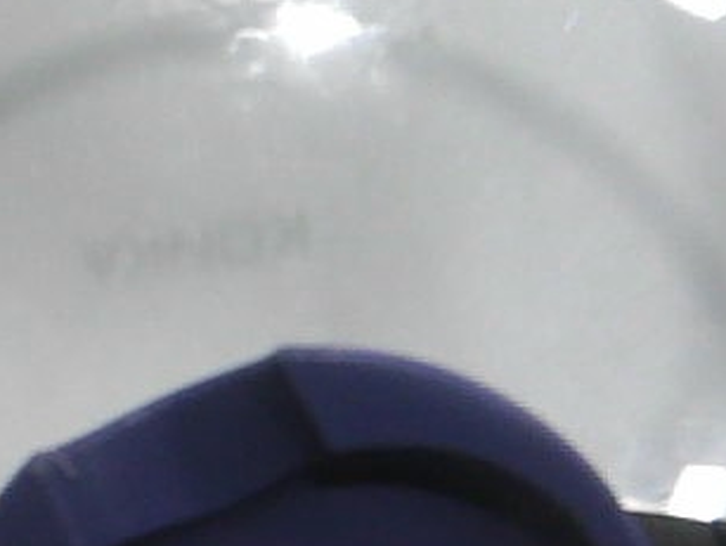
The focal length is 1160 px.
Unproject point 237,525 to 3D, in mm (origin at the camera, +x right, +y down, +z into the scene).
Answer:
(-8, 17, 76)

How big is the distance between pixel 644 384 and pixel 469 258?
34 millimetres

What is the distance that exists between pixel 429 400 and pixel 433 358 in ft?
0.334

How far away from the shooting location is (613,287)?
179 millimetres

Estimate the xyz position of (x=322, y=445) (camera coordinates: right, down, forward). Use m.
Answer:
(-0.003, 0.011, 0.075)

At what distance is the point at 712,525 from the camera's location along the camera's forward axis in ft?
0.341

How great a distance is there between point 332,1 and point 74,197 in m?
0.048

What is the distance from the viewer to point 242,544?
76 millimetres

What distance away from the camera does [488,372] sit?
179 millimetres

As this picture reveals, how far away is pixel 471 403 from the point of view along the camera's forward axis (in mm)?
76

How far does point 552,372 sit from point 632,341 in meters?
0.013

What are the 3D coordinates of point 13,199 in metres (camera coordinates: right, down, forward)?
(-0.052, -0.011, 0.171)

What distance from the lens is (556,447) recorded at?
78 mm

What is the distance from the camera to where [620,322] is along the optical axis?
18.0cm

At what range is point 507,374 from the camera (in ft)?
0.588

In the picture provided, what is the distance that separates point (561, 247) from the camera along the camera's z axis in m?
0.177

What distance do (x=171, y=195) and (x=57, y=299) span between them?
2.3cm
